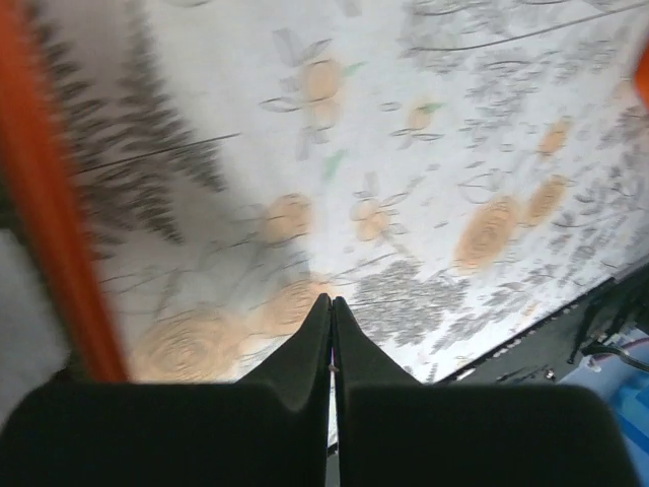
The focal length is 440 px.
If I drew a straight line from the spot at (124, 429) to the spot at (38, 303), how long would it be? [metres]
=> 0.090 m
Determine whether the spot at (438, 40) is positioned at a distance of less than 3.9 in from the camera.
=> No.
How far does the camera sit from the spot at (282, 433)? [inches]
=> Looks like 1.6 in.
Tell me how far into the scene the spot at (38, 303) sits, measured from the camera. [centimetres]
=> 10.4 cm.
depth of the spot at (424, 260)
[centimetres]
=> That's 19.2 cm.
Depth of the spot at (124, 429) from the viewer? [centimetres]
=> Roughly 3.1 cm.
